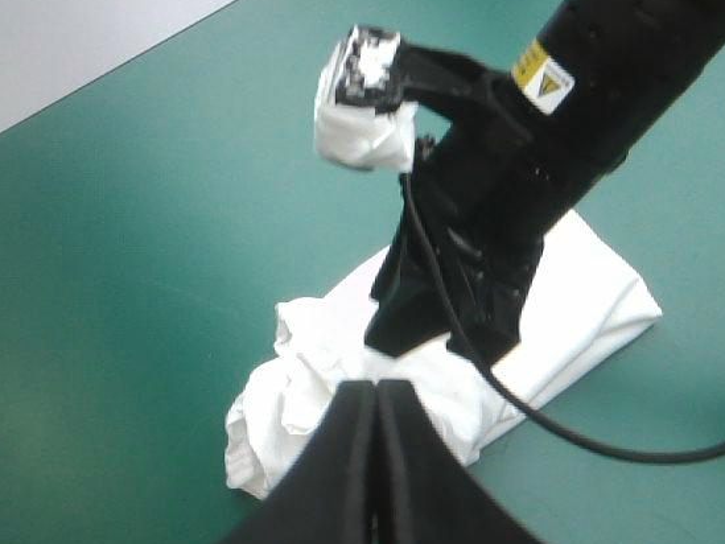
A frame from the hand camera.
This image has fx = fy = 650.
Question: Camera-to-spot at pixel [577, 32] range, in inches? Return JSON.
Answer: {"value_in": 9.4}

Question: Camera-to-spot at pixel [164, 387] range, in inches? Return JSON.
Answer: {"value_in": 18.6}

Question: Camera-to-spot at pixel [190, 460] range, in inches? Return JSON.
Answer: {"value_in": 17.7}

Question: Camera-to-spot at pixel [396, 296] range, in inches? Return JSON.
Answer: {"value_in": 11.8}

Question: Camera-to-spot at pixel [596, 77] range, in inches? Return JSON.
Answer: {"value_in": 9.4}

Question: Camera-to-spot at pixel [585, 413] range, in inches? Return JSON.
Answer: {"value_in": 16.9}

